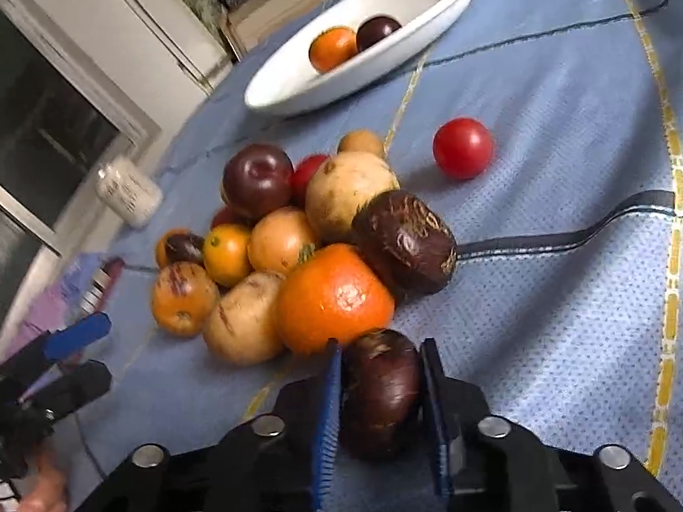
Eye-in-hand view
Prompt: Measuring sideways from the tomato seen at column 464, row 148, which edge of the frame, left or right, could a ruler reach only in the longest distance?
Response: left

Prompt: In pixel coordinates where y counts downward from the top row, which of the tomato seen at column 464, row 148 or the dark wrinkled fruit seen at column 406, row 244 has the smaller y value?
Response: the tomato

